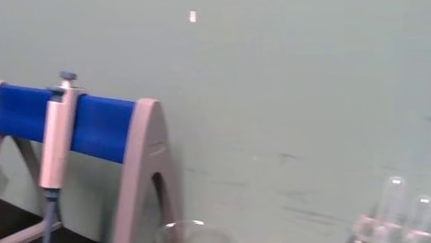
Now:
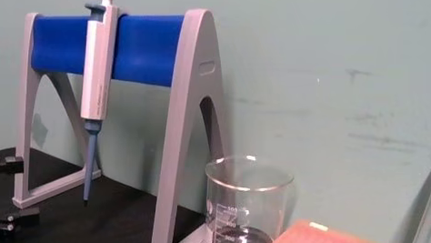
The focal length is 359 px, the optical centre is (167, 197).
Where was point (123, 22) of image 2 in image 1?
[82, 101]
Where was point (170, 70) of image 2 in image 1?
[123, 149]
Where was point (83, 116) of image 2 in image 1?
[42, 184]
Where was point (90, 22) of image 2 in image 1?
[50, 102]
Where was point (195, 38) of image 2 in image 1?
[144, 125]
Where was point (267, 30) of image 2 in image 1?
[211, 113]
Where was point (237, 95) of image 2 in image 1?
[186, 165]
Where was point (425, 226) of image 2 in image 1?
out of view
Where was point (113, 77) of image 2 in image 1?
[72, 149]
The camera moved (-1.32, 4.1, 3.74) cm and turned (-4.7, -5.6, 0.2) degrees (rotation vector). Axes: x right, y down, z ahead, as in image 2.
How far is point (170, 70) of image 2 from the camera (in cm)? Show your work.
Same point in image 1: (123, 149)
Lens distortion: small
Corrected for the turn = (123, 149) rotated by (4.7, 5.6, -0.2) degrees = (158, 119)
Disparity in y = 119 - 70 = 49 px
Pixels from centre = 119 - 197 = -78 px
Depth = (focal length * move down - pixels from centre * move ahead) / disparity = (359 * 4.1 - (-78) * 3.74) / 49 = (1471.9 - (-291.72)) / 49 = 1763.62 / 49 = 36.0 cm
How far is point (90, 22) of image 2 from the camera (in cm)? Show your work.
Same point in image 1: (50, 102)
Lens distortion: small
Corrected for the turn = (50, 102) rotated by (4.7, 5.6, -0.2) degrees = (85, 73)
Disparity in y = 73 - 22 = 51 px
Pixels from centre = 73 - 197 = -124 px
Depth = (focal length * move down - pixels from centre * move ahead) / disparity = (359 * 4.1 - (-124) * 3.74) / 51 = (1471.9 - (-463.76)) / 51 = 1935.66 / 51 = 38.0 cm
